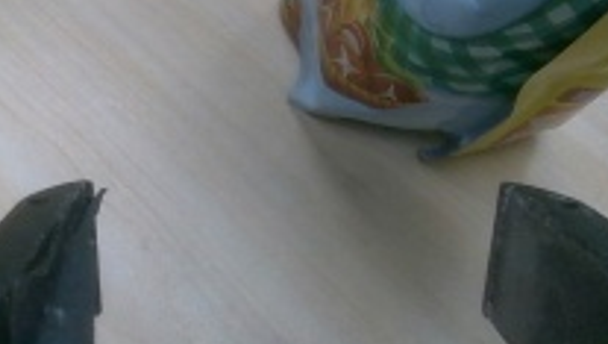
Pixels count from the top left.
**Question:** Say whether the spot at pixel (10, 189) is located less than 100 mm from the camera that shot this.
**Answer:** No

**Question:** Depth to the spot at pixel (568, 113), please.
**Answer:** 160 mm

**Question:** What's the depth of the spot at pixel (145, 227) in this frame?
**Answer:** 150 mm

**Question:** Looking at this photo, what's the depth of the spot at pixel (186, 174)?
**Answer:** 161 mm

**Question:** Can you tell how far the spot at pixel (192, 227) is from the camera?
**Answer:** 153 mm

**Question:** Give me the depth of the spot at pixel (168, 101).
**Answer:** 172 mm

